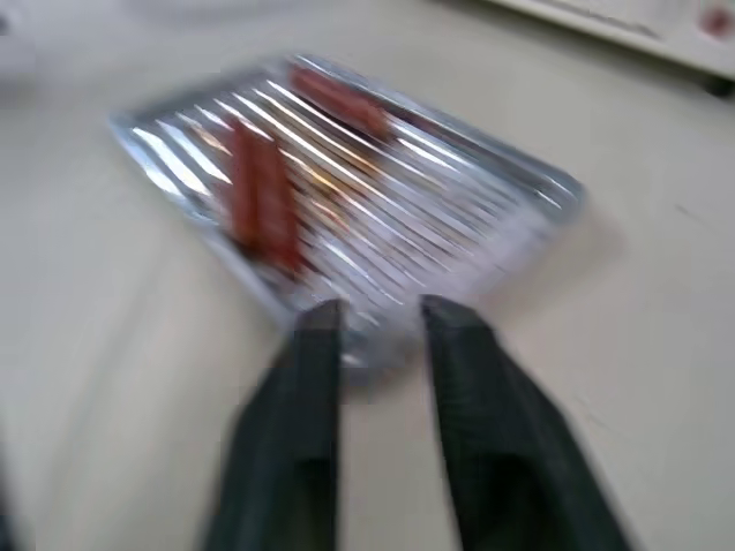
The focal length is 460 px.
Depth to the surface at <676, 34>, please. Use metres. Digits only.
0.273
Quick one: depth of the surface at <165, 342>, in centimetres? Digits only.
18.1
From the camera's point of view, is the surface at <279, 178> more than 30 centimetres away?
Nope
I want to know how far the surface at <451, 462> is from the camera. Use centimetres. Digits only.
6.9
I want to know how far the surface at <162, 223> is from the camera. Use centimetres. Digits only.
22.4
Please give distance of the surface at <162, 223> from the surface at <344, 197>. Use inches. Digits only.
3.6
